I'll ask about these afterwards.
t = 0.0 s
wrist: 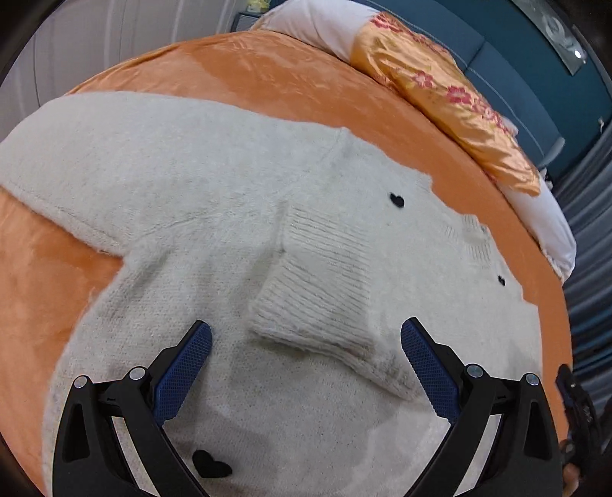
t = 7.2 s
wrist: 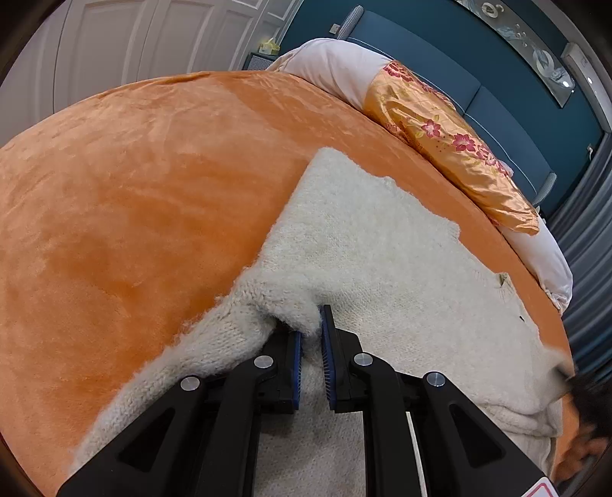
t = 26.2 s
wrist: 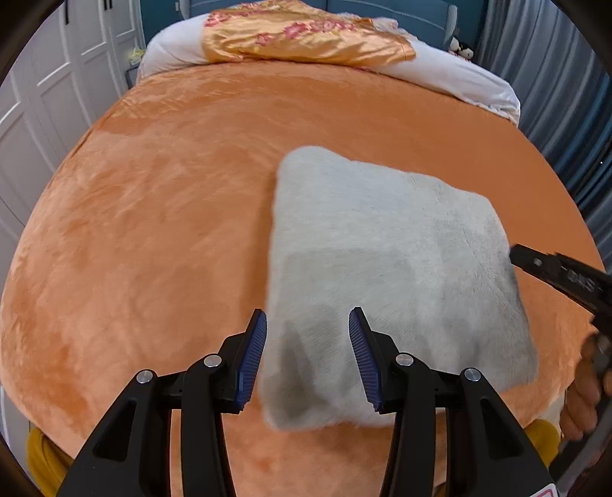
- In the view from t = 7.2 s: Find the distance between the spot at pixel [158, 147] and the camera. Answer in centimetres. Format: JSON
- {"answer_cm": 14.5}
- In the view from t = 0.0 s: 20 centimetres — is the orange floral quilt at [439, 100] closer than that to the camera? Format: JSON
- {"answer": false}
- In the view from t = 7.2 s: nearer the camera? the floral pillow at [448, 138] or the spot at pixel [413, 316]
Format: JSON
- {"answer": "spot at pixel [413, 316]"}
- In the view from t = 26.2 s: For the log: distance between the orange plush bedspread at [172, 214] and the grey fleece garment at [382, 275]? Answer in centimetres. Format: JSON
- {"answer_cm": 24.4}
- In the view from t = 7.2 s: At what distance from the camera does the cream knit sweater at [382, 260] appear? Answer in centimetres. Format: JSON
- {"answer_cm": 16.7}
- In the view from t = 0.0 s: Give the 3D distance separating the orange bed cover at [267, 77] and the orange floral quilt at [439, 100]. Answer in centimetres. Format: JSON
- {"answer_cm": 50.5}
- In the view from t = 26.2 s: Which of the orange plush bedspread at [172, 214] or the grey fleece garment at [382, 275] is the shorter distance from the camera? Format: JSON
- {"answer": "grey fleece garment"}
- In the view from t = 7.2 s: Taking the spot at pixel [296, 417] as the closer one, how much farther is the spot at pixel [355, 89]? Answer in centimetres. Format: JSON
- {"answer_cm": 50.5}
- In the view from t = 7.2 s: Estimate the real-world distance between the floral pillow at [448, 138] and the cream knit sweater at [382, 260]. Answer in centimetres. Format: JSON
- {"answer_cm": 64.2}
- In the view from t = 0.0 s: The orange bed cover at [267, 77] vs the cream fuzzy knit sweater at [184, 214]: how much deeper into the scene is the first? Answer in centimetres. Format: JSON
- {"answer_cm": 15.7}
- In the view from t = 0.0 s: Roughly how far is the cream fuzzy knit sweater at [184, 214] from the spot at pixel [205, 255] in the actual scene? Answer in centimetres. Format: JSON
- {"answer_cm": 3.0}
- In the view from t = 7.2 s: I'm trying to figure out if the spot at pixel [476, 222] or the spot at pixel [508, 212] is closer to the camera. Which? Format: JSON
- {"answer": "spot at pixel [476, 222]"}
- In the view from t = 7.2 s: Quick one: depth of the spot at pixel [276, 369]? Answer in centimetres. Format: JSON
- {"answer_cm": 7.4}
